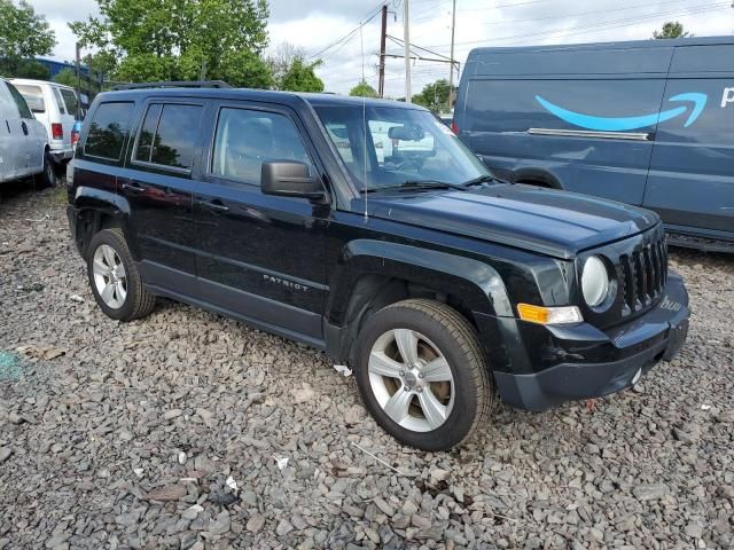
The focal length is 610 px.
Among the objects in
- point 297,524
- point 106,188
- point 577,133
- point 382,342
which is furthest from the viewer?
point 577,133

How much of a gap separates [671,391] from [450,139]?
7.23ft

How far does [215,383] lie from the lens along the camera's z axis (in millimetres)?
3885

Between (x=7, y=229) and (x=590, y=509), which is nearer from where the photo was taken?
(x=590, y=509)

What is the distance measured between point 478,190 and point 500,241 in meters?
0.98

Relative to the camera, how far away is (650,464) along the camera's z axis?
3.10 meters

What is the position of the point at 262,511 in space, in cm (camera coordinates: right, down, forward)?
(-47, 105, 270)

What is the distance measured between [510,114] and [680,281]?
15.3ft

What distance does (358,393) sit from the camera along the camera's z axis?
3.75 m

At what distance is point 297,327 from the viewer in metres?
3.61

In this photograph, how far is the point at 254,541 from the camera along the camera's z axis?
2.52 metres

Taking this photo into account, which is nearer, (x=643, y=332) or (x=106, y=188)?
(x=643, y=332)

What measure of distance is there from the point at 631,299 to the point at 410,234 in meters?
1.12

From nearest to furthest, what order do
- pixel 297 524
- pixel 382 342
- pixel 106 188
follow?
1. pixel 297 524
2. pixel 382 342
3. pixel 106 188

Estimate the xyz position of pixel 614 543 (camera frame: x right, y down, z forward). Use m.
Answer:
(1.04, 1.13, 2.56)

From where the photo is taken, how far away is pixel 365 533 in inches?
102

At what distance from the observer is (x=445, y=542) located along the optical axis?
8.36 ft

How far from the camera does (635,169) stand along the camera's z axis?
700 centimetres

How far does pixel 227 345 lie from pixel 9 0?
53338 mm

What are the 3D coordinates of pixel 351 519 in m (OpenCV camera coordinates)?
(-0.07, 1.08, 2.68)

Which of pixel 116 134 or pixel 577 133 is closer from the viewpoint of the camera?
pixel 116 134

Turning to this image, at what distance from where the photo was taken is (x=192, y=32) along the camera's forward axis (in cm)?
3256

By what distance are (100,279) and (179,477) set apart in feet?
8.39
